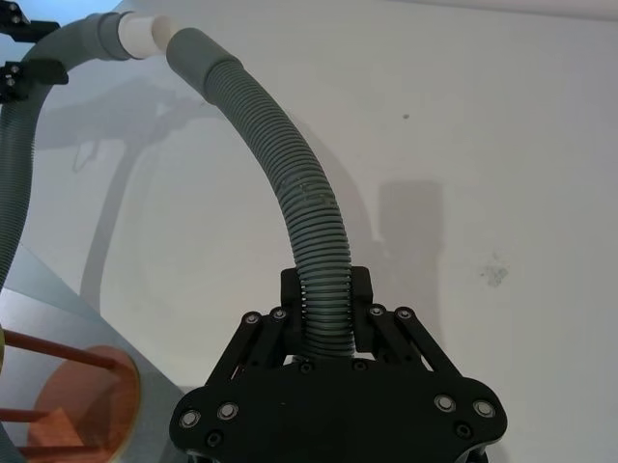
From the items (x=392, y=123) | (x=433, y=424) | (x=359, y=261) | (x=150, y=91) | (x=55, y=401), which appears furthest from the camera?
(x=55, y=401)

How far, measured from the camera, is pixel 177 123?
435 mm

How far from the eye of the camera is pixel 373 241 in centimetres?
29.6

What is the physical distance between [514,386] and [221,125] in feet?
1.179

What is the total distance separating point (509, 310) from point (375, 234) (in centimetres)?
10.7

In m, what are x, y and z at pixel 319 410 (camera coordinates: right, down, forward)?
(0.002, 0.050, 0.105)

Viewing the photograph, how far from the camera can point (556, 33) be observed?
1.098ft

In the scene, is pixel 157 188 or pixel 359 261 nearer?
pixel 359 261

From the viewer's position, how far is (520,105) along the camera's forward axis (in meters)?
0.316

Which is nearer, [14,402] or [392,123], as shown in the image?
[392,123]

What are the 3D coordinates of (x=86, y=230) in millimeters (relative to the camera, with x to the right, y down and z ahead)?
(-242, -1, 406)

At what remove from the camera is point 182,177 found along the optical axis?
397 millimetres

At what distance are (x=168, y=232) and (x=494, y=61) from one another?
34.7 cm

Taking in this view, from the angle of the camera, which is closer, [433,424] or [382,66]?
[433,424]

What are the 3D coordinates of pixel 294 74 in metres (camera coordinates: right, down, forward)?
(-0.018, -0.180, 0.435)

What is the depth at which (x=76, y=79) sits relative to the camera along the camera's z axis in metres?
0.542

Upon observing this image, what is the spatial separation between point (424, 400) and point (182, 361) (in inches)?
9.30

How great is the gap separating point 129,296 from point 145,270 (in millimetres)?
27

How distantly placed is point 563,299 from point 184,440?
239 mm

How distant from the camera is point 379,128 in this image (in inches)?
14.05

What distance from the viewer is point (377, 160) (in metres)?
0.341

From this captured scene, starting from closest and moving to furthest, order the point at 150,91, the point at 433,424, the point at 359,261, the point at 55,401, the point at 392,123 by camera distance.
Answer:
1. the point at 433,424
2. the point at 359,261
3. the point at 392,123
4. the point at 150,91
5. the point at 55,401

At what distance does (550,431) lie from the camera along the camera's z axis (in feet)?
0.650
